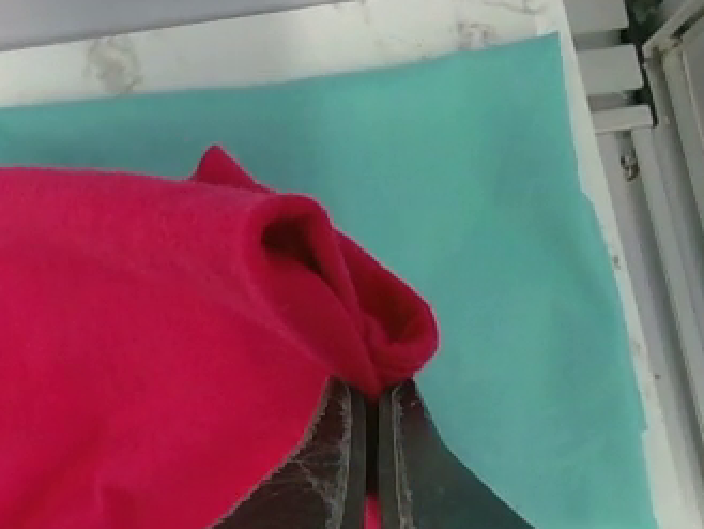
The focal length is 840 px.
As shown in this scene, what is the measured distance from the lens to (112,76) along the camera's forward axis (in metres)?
0.347

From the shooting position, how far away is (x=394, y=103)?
1.140 ft

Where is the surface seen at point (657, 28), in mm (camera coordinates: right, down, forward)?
(144, -110, 387)

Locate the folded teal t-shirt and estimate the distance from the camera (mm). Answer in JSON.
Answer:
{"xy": [499, 223], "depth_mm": 339}

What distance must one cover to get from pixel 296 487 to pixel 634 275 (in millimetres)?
309

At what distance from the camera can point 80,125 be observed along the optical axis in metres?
0.335

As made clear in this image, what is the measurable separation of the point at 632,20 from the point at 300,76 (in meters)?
0.166

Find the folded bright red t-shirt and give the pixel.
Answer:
(69, 352)

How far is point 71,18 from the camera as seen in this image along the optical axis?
33.3 cm

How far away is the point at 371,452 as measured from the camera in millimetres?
107

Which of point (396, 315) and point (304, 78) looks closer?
point (396, 315)

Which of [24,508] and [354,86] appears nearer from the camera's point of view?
[24,508]

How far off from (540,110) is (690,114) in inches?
3.49

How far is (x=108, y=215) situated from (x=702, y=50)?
29.7cm

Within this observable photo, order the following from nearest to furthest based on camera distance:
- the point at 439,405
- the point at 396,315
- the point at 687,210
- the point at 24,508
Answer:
the point at 396,315 → the point at 24,508 → the point at 439,405 → the point at 687,210

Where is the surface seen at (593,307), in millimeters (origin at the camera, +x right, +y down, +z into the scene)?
(98, 17, 335)

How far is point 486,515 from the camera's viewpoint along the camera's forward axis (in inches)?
3.32

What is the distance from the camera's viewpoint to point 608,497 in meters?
0.322

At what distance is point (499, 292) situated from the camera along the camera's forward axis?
33.3 centimetres
